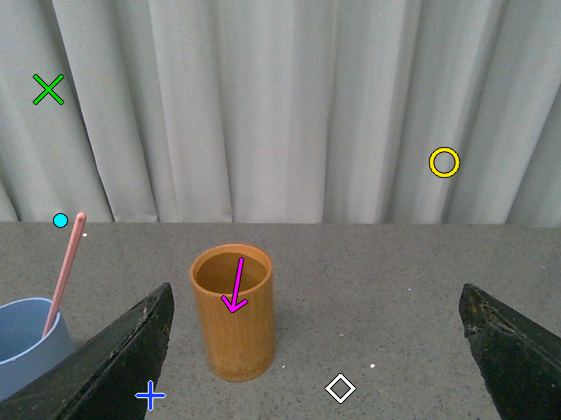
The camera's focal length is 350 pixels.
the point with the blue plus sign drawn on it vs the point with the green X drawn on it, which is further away point with the green X drawn on it
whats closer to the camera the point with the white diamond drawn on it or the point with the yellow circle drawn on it point with the white diamond drawn on it
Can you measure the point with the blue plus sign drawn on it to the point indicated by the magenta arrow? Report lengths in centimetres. 24.2
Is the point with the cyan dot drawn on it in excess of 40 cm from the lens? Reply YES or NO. YES.
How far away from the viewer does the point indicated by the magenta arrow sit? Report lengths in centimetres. 32.4
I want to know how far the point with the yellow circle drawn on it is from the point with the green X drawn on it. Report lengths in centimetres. 65.4
